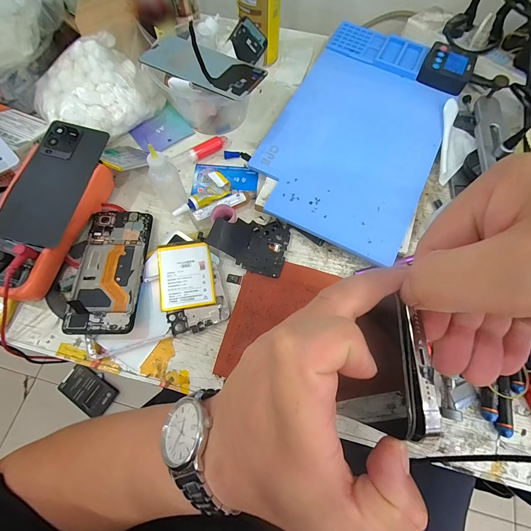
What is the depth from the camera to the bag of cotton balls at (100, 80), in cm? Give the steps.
Edges: (58, 57), (128, 132)
Physical size across the view ~ 14.1 cm
Apparent size = sqrt((128 - 58)**2 + (132 - 57)**2) = 103 px
Focal length ~ 290 px
Depth = focal length * physical size / apparent size = 290 * 14.1 / 103 = 39.7 cm
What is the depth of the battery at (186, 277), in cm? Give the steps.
Edges: (186, 243), (186, 308)
Physical size across the view ~ 7.7 cm
Apparent size = 308 - 243 = 65 px
Depth = focal length * physical size / apparent size = 290 * 7.7 / 65 = 34.4 cm
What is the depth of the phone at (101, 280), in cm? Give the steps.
Edges: (118, 212), (95, 334)
Physical size across the view ~ 14.5 cm
Apparent size = sqrt((118 - 95)**2 + (334 - 212)**2) = 124 px
Depth = focal length * physical size / apparent size = 290 * 14.5 / 124 = 33.9 cm
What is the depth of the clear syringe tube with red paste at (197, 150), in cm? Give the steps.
Edges: (175, 165), (227, 138)
Physical size across the view ~ 8.3 cm
Apparent size = sqrt((227 - 175)**2 + (165 - 138)**2) = 59 px
Depth = focal length * physical size / apparent size = 290 * 8.3 / 59 = 40.8 cm
